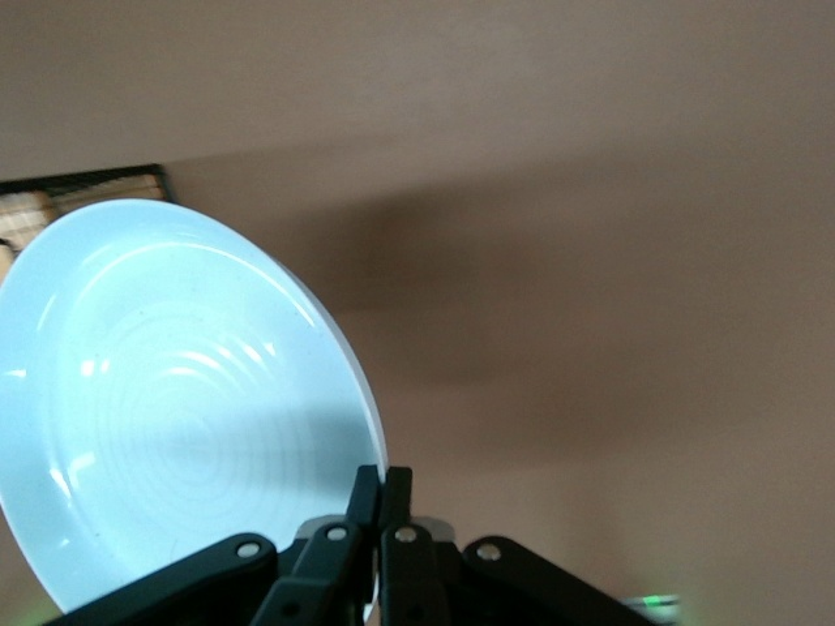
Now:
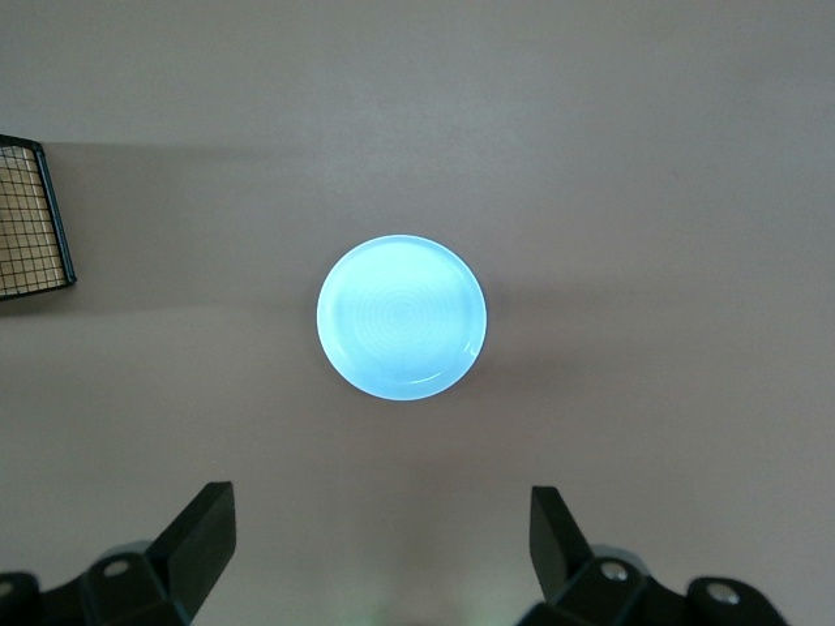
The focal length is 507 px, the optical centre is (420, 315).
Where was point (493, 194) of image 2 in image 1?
[679, 143]
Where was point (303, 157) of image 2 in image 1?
[447, 132]
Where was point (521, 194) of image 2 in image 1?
[713, 138]
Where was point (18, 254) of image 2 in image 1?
hidden
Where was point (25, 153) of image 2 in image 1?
[148, 180]
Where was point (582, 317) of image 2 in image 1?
[789, 271]
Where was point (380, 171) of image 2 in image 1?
[539, 135]
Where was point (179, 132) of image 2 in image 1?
[304, 126]
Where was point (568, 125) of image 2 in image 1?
[777, 39]
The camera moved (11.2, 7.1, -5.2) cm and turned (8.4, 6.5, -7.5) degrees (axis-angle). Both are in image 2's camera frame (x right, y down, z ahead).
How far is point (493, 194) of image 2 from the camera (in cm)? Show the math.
Same point in image 1: (679, 143)
Lens distortion: small
With the camera's turn undone = (679, 143) rotated by (-8.4, -6.5, 7.5) degrees = (617, 257)
Disparity in x = 617 - 493 = 124 px
Pixels from centre = 617 - 420 = 197 px
Depth = (focal length * move right - pixels from centre * move ahead) / disparity = (507 * 11.2 - 197 * (-5.2)) / 124 = (5678.4 - (-1024.4)) / 124 = 6702.8 / 124 = 54.1 cm
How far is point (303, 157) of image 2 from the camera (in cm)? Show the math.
Same point in image 1: (447, 132)
Lens distortion: small
With the camera's turn undone = (447, 132) rotated by (-8.4, -6.5, 7.5) degrees = (408, 214)
Disparity in x = 408 - 303 = 105 px
Pixels from centre = 408 - 420 = -12 px
Depth = (focal length * move right - pixels from centre * move ahead) / disparity = (507 * 11.2 - (-12) * (-5.2)) / 105 = (5678.4 - 62.4) / 105 = 5616 / 105 = 53.5 cm
